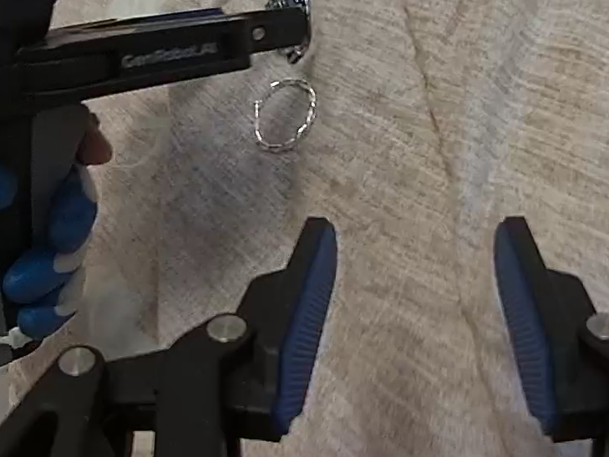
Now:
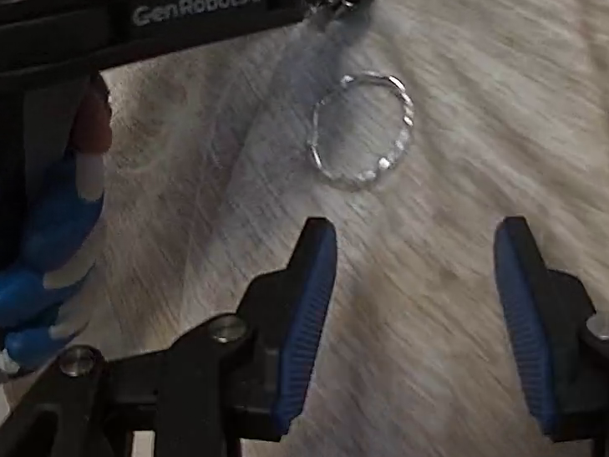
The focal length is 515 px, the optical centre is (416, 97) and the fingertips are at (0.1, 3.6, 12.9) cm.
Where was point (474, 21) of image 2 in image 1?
[349, 33]
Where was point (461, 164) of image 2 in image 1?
[342, 117]
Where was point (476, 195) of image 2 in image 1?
[350, 134]
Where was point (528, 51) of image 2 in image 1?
[380, 46]
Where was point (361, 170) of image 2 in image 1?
[286, 139]
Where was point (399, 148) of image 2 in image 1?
[308, 121]
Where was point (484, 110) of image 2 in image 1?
[355, 85]
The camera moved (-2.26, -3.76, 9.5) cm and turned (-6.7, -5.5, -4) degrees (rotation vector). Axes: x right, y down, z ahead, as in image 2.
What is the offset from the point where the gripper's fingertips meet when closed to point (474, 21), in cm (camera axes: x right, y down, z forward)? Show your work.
Same point in image 1: (349, 33)
Lens distortion: small
Corrected for the turn = (349, 33) rotated by (6.7, 5.5, 4) degrees = (405, -32)
Shift in x = 405 - 474 = -69 px
Pixels from centre = 405 - 416 = -11 px
Depth = (focal length × move right - pixels from centre × move ahead) / shift = (515 × (-2.26) - (-11) × 9.5) / (-69) = (-1163.9 - (-104.5)) / (-69) = -1059.4 / (-69) = 15.4 cm
Right of the camera = (x - centre x) × depth / focal length = (474 - 416) × 15.4 / 515 = 1.7 cm
Down from the camera = (y - centre y) × depth / focal length = (21 - 97) × 15.4 / 515 = -2.3 cm
Offset = (right, down, depth) - fingertips = (1.7, -2.3, 15.4) - (0.1, 3.6, 12.9) = (1.6, -5.9, 2.5) cm
Is that point where the fingertips would close? no
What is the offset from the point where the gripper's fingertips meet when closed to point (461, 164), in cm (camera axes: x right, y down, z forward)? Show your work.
Same point in image 1: (342, 117)
Lens distortion: small
Corrected for the turn = (342, 117) rotated by (6.7, 5.5, 4) degrees = (393, 53)
Shift in y = 53 - 164 = -111 px
Pixels from centre = 53 - 97 = -44 px
Depth = (focal length × move down - pixels from centre × move ahead) / shift = (515 × (-3.76) - (-44) × 9.5) / (-111) = (-1936.4 - (-418)) / (-111) = -1518.4 / (-111) = 13.7 cm
Right of the camera = (x - centre x) × depth / focal length = (461 - 416) × 13.7 / 515 = 1.2 cm
Down from the camera = (y - centre y) × depth / focal length = (164 - 97) × 13.7 / 515 = 1.8 cm
Offset = (right, down, depth) - fingertips = (1.2, 1.8, 13.7) - (0.1, 3.6, 12.9) = (1.1, -1.8, 0.8) cm
Is that point where the fingertips would close? maybe
